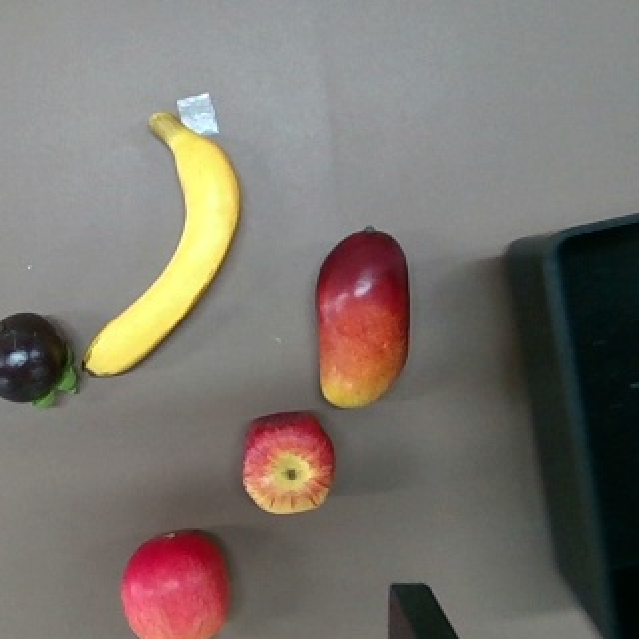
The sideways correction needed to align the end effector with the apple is 6cm right.
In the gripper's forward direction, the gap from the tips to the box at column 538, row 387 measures 36cm.
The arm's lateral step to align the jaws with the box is 23cm right.
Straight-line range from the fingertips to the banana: 41cm.
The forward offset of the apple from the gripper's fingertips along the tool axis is 34cm.
